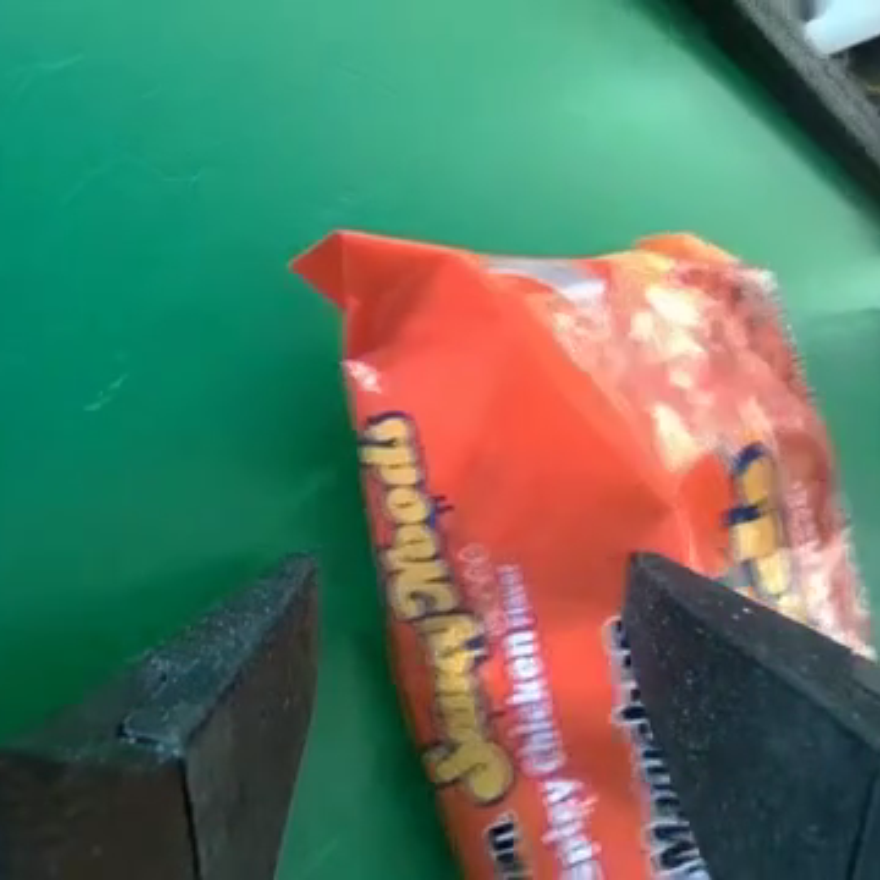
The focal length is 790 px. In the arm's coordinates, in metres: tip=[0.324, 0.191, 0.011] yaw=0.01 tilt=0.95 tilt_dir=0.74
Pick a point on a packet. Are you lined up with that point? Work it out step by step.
Packet: pixel (592, 587)
Spot straight below the gripper: (476, 585)
Offset right in the image ≈ 0.011 m
Offset up in the image ≈ 0.000 m
Image right, in the arm's axes = (cos(yaw), sin(yaw)) = (cos(0.01), sin(0.01)) = (1.000, 0.010)
Image up, in the arm's axes = (-sin(yaw), cos(yaw)) = (-0.010, 1.000)
Move = offset right * image right + offset up * image up = 0.011 * (1.000, 0.010) + 0.000 * (-0.010, 1.000) = (0.011, 0.000) m
New position = tip + move = (0.324, 0.191) + (0.011, 0.000) = (0.335, 0.191) m
Length of the move = sqrt(0.011^2 + 0.000^2) = 0.011 m
Lined up (within 0.02 m)? 0.011 < 0.02, so yes
